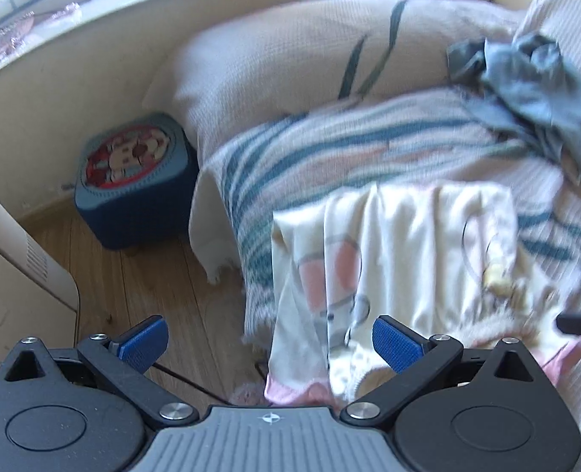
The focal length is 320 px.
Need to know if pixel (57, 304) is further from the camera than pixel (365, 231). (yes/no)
Yes.
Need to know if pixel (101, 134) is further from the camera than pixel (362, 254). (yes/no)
Yes.
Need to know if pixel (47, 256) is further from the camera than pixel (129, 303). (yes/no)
No.
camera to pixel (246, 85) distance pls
39.4 centimetres.
